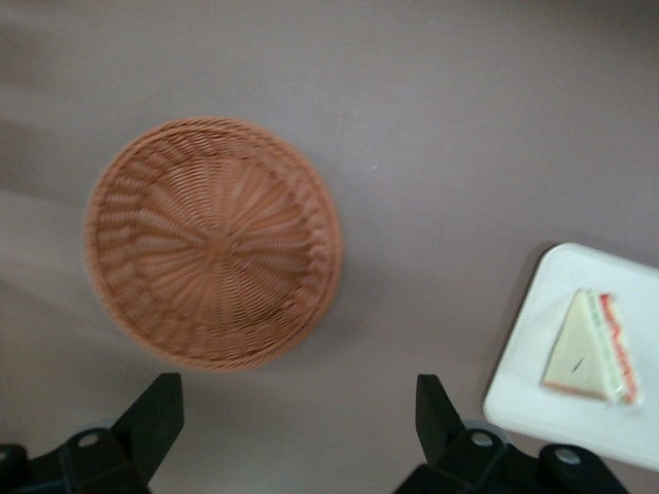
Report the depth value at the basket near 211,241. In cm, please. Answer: approximately 49.7 cm
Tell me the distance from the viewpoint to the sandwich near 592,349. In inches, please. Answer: approximately 21.0 in
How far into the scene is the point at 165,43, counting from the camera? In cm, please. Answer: approximately 46.5 cm
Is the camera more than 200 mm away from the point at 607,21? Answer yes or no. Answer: yes
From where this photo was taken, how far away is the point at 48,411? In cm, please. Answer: approximately 53.6 cm
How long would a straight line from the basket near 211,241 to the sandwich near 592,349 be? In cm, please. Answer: approximately 52.2 cm
